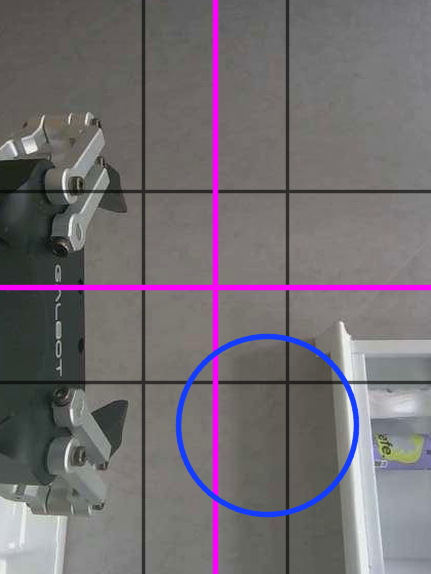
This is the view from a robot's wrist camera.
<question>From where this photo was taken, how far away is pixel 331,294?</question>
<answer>0.643 meters.</answer>
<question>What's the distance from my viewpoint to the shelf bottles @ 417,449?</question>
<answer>0.514 meters.</answer>
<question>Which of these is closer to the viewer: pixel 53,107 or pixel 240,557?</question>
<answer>Pixel 240,557.</answer>
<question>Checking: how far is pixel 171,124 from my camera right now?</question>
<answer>0.741 meters.</answer>
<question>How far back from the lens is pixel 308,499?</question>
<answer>0.560 meters.</answer>
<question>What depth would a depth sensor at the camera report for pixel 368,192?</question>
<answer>0.689 meters.</answer>
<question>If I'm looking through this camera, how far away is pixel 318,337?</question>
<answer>0.610 meters.</answer>
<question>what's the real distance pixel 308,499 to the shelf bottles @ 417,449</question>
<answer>0.163 meters.</answer>
